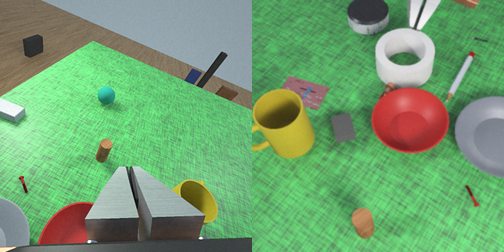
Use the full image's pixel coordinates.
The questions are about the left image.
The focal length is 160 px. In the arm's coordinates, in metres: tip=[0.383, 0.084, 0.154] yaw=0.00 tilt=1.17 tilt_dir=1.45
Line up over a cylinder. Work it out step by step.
Cylinder: pixel (104, 150)
Going straight down, the gripper lands at: (81, 237)
Error right in the picture ≈ 0.026 m
Error up in the picture ≈ 0.154 m
Picture right, in the arm's axes = (cos(yaw), sin(yaw)) = (cos(0.00), sin(0.00)) = (1.000, 0.000)
Picture up, in the arm's axes = (-sin(yaw), cos(yaw)) = (0.000, 1.000)
Move = error right * picture right + error up * picture up = 0.026 * (1.000, 0.000) + 0.154 * (0.000, 1.000) = (0.026, 0.154) m
New position = tip + move = (0.383, 0.084) + (0.026, 0.154) = (0.409, 0.238) m
Distance to move = sqrt(0.026^2 + 0.154^2) = 0.156 m
Lined up to begin with (within 0.02 m)? 0.156 >= 0.02, so no
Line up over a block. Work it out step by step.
Block: pixel (4, 109)
Going straight down, the gripper lands at: (81, 237)
Error right in the picture ≈ -0.213 m
Error up in the picture ≈ 0.252 m
Picture right, in the arm's axes = (cos(yaw), sin(yaw)) = (cos(0.00), sin(0.00)) = (1.000, 0.000)
Picture up, in the arm's axes = (-sin(yaw), cos(yaw)) = (0.000, 1.000)
Move = error right * picture right + error up * picture up = -0.213 * (1.000, 0.000) + 0.252 * (0.000, 1.000) = (-0.213, 0.252) m
New position = tip + move = (0.383, 0.084) + (-0.213, 0.252) = (0.170, 0.336) m
Distance to move = sqrt((-0.213)^2 + 0.252^2) = 0.330 m
Lined up to begin with (within 0.02 m)? 0.330 >= 0.02, so no
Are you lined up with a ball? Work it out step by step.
Ball: pixel (106, 95)
Going straight down, the gripper lands at: (81, 237)
Error right in the picture ≈ 0.030 m
Error up in the picture ≈ 0.366 m
Picture right, in the arm's axes = (cos(yaw), sin(yaw)) = (cos(0.00), sin(0.00)) = (1.000, 0.000)
Picture up, in the arm's axes = (-sin(yaw), cos(yaw)) = (0.000, 1.000)
Move = error right * picture right + error up * picture up = 0.030 * (1.000, 0.000) + 0.366 * (0.000, 1.000) = (0.030, 0.366) m
New position = tip + move = (0.383, 0.084) + (0.030, 0.366) = (0.413, 0.450) m
Distance to move = sqrt(0.030^2 + 0.366^2) = 0.367 m
Lined up (within 0.02 m)? 0.367 >= 0.02, so no
